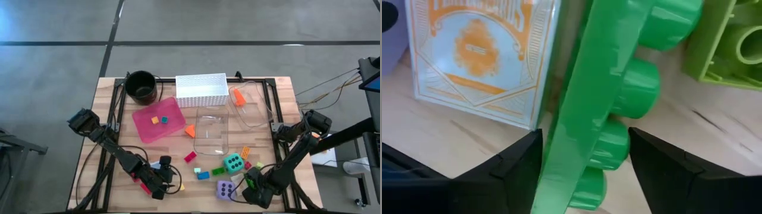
Is the pale blue card box @ [483, 53] inside 1 inch of the manipulator's finger tips? No
Tell me which way, left or right, the TCP should go for the lime brick @ [732, 41]. Use a full sentence. The lime brick @ [732, 41] lies to the gripper's right.
you're the gripper. is the green brick @ [589, 102] less than 1 inch from your fingertips? No
Find the depth of the lime brick @ [732, 41]. In inches, please. Use a full sentence. Measured from the camera, the lime brick @ [732, 41] is 2.8 inches away.
